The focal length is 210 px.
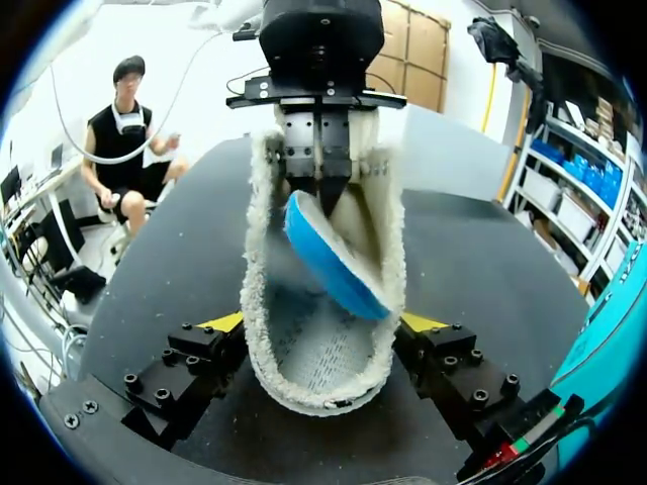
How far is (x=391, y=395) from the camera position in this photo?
3.68 inches

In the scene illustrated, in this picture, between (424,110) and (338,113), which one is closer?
(338,113)

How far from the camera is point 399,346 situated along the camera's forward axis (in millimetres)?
89

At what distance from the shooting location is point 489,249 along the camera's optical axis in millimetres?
223

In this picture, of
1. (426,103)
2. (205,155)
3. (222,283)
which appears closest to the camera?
(222,283)

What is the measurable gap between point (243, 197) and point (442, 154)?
1.058ft

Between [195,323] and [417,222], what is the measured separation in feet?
0.832

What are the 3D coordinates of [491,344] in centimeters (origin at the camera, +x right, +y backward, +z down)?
(13.4, -11.5, 8.3)

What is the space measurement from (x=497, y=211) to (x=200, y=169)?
607 millimetres

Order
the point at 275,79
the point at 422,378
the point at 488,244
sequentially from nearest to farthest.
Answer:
1. the point at 422,378
2. the point at 275,79
3. the point at 488,244

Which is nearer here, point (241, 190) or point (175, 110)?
point (241, 190)

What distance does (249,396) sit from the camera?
87mm

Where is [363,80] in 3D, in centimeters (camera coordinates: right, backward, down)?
(2.9, -12.4, -11.7)

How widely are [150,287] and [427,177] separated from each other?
407mm

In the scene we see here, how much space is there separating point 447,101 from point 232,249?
180.7 centimetres

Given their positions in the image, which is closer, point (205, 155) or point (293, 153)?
point (293, 153)

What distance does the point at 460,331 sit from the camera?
7.0 centimetres

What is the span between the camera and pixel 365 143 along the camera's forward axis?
0.493 feet

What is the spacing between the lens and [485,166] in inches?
12.87

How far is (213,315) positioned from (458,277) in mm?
211

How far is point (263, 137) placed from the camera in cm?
10.4

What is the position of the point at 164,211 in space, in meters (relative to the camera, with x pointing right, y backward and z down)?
(-0.204, -0.217, -0.036)

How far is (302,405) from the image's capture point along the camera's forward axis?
66mm
